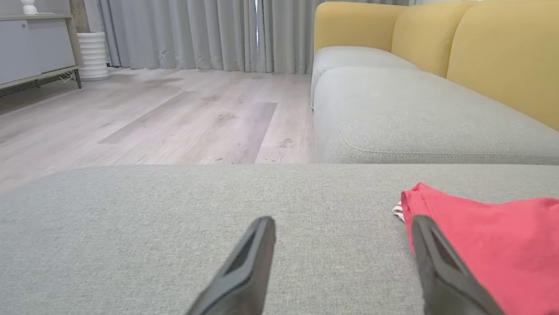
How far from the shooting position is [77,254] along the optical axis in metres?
0.289

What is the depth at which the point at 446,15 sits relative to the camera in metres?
1.619

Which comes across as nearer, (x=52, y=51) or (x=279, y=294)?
(x=279, y=294)

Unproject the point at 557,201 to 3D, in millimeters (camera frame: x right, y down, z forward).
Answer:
(245, 36, 263)

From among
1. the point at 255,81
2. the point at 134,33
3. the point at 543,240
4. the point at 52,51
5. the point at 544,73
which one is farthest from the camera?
the point at 134,33

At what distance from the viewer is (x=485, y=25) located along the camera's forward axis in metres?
1.213

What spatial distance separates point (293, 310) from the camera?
0.213 metres

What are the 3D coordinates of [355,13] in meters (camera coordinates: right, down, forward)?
(0.570, -1.077, 2.633)

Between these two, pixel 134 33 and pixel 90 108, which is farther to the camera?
pixel 134 33

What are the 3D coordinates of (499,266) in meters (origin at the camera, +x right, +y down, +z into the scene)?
(0.145, 0.071, 0.200)

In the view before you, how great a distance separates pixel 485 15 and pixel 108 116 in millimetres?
1932

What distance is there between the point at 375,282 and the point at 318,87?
4.234 ft

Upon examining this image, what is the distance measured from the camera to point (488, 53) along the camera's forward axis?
116.8cm

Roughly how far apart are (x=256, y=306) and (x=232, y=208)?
259 millimetres

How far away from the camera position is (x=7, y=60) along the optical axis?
2.172 metres

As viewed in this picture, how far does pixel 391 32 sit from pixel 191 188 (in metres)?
2.594

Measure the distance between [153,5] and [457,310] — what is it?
13.251 ft

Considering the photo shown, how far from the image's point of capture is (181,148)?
1.624 m

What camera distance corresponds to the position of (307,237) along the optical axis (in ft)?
0.934

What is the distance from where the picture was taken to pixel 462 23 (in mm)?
1410

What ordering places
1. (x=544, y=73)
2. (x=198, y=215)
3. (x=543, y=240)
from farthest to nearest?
(x=544, y=73) > (x=198, y=215) > (x=543, y=240)

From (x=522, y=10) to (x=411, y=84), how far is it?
41.1 cm

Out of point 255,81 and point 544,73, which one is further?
point 255,81
